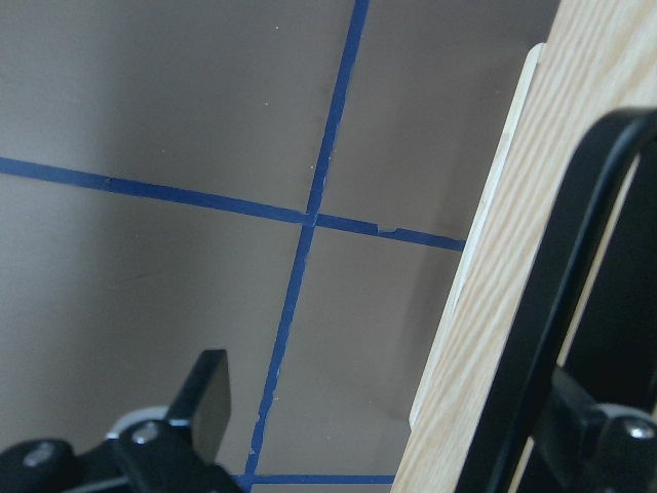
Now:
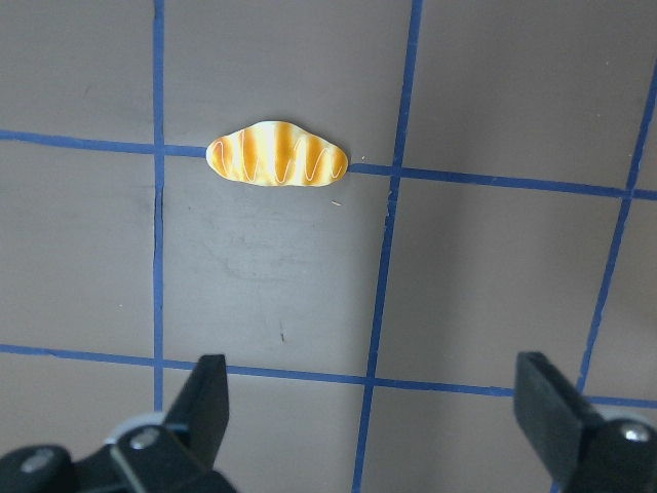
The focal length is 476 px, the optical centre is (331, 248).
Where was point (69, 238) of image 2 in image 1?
out of view
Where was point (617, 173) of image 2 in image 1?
[296, 190]
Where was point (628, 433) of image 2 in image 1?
on the gripper
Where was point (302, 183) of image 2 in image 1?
out of view
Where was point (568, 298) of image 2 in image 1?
[229, 355]
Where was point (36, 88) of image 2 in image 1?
out of view
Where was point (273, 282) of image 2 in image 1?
out of view
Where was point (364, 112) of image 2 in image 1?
out of view
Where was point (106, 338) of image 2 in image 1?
out of view
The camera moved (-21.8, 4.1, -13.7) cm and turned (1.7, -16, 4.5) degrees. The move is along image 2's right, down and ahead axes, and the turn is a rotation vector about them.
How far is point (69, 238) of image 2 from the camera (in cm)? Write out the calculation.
Same point in image 1: out of view, so can't triangulate
Depth by eye ≈ 48.8 cm
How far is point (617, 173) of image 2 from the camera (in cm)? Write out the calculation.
Same point in image 1: (296, 190)
Lens distortion: small
Without the rotation = (296, 190) rotated by (-1.7, 16, -4.5) degrees = (426, 201)
Shift in x = 426 - 617 = -191 px
Pixels from centre = 426 - 331 = 95 px
Depth = (focal length * move right - pixels from centre * move ahead) / shift = (476 * (-21.8) - 95 * (-13.7)) / (-191) = (-10376.8 - (-1301.5)) / (-191) = -9075.3 / (-191) = 47.5 cm
